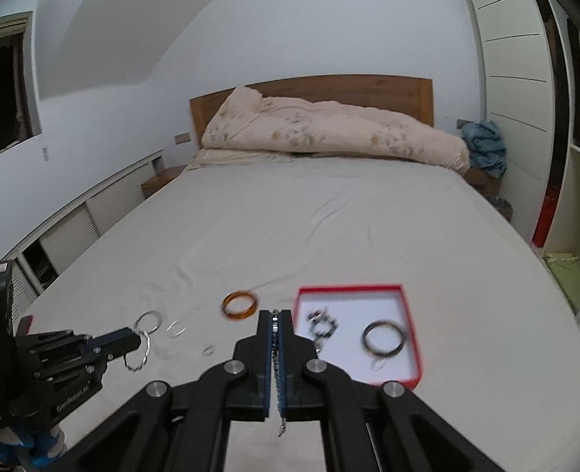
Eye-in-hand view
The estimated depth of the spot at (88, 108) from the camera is 1.153m.
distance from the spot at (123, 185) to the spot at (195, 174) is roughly 0.723m
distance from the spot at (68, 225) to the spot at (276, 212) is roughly 1.407m
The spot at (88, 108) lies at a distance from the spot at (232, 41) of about 1.161m.
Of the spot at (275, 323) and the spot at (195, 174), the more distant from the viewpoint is the spot at (195, 174).
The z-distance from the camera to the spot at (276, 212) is 0.851m.
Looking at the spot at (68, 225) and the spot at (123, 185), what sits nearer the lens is the spot at (68, 225).
